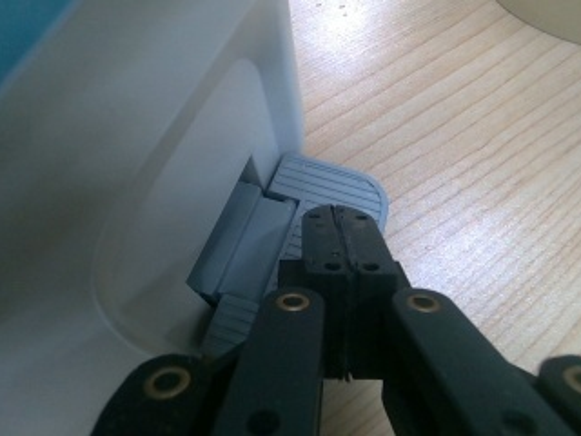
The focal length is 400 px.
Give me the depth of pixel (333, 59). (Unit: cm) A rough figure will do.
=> 18 centimetres
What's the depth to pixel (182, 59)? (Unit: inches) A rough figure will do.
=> 3 inches
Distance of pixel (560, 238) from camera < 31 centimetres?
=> yes
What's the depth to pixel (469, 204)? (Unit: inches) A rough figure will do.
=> 5 inches
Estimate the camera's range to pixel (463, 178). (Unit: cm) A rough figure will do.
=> 14 centimetres
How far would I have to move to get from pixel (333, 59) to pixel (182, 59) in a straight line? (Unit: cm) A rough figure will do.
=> 12 centimetres
